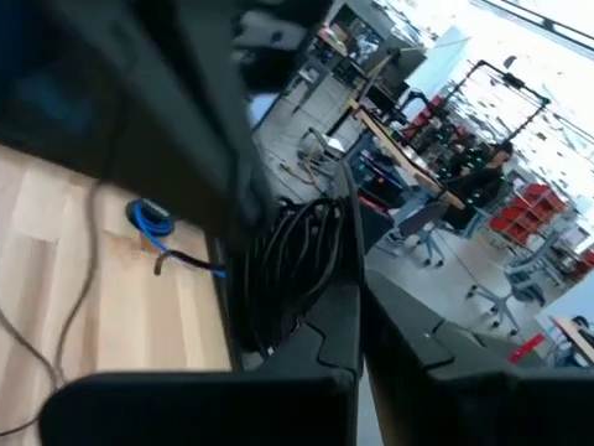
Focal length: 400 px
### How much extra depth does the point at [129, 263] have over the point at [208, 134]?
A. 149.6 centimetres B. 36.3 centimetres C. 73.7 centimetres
B

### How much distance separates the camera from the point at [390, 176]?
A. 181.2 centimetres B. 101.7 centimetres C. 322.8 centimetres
C

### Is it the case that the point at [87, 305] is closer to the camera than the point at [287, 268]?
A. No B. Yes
A

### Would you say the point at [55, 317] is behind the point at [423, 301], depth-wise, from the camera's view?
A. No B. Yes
A

